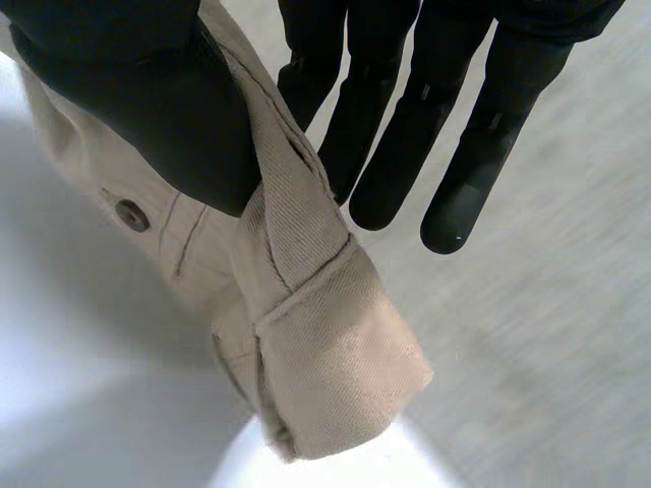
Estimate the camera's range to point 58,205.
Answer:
Maybe 32.6 centimetres.
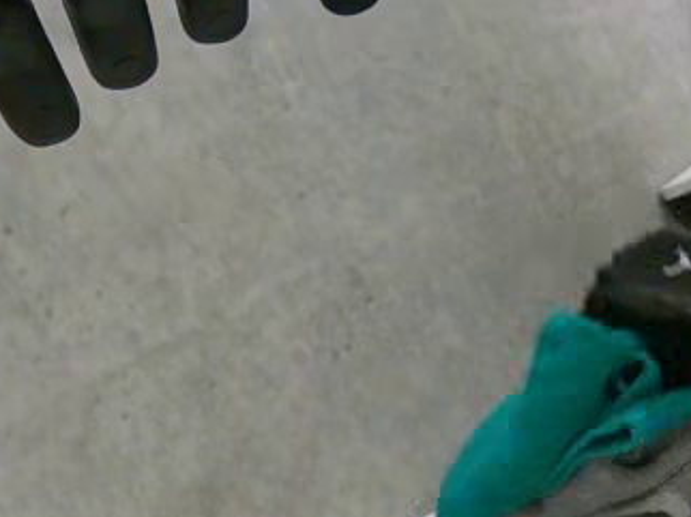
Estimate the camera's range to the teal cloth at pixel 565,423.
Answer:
Maybe 53.2 centimetres.
